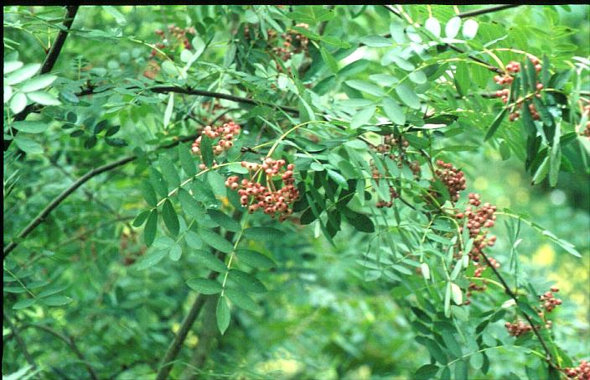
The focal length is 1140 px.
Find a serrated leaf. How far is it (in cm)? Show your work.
Location: (263, 233)
Edge pixels: (244, 232), (284, 233)
Apparent span = √((284 − 244)² + (233 − 232)²) = 40 px
Actual span ≈ 3.7 cm
Depth = focal length × actual span / apparent span = 1140 × 3.7 / 40 = 105.5 cm
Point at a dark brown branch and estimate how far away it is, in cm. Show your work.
Location: (48, 64)
Edge pixels: (4, 151), (76, 5)
Apparent span = √((76 − 4)² + (151 − 5)²) = 163 px
Actual span ≈ 15.7 cm
Depth = focal length × actual span / apparent span = 1140 × 15.7 / 163 = 109.8 cm
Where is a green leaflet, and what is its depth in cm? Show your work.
Location: (170, 217)
Edge pixels: (165, 200), (175, 235)
Apparent span = √((175 − 165)² + (235 − 200)²) = 36 px
Actual span ≈ 3.2 cm
Depth = focal length × actual span / apparent span = 1140 × 3.2 / 36 = 101.3 cm
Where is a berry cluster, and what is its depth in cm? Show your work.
Location: (268, 191)
Edge pixels: (228, 178), (298, 196)
Apparent span = √((298 − 228)² + (196 − 178)²) = 72 px
Actual span ≈ 6.2 cm
Depth = focal length × actual span / apparent span = 1140 × 6.2 / 72 = 98.2 cm
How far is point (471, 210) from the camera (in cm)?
107.2
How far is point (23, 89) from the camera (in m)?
0.904
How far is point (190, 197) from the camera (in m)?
0.992
